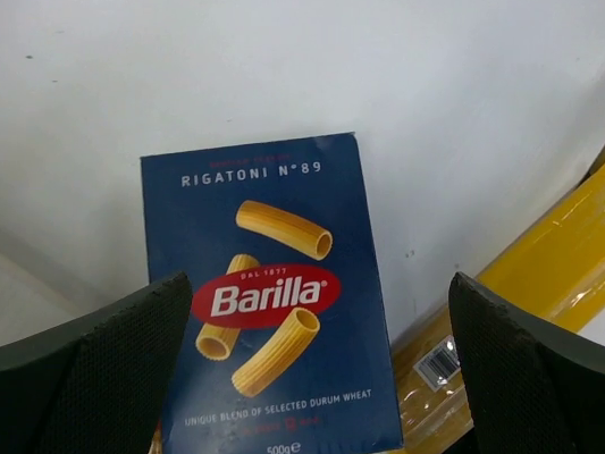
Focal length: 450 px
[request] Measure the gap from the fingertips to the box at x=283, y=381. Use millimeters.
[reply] 130 millimeters.
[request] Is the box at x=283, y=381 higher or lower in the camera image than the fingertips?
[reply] Lower.
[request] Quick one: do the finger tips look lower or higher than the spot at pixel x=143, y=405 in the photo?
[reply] Higher.
